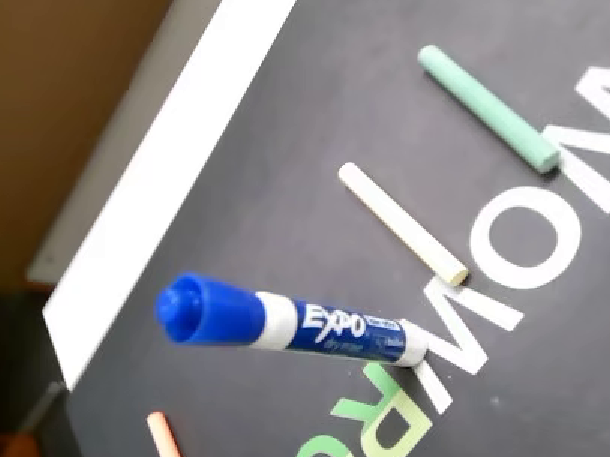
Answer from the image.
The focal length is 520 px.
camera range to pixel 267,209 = 11.5 in
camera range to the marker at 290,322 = 5.9 in
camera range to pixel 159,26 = 18.4 in
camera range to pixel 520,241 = 7.7 in
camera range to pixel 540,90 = 8.1 in
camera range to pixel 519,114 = 8.2 in
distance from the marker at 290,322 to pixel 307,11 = 8.6 in
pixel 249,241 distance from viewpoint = 11.7 in
